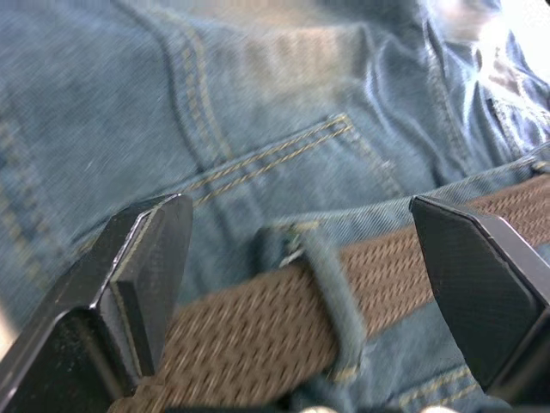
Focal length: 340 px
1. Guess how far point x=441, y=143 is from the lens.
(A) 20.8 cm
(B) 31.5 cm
(A)
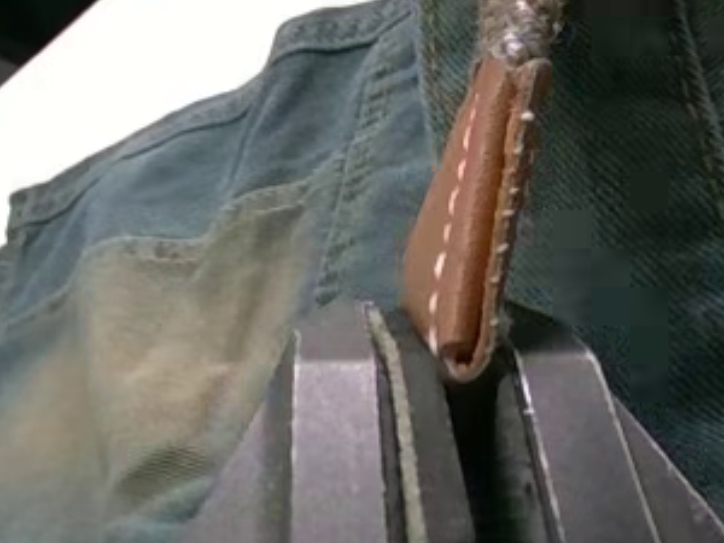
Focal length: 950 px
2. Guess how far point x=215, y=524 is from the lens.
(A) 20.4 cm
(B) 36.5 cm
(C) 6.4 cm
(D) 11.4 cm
(C)
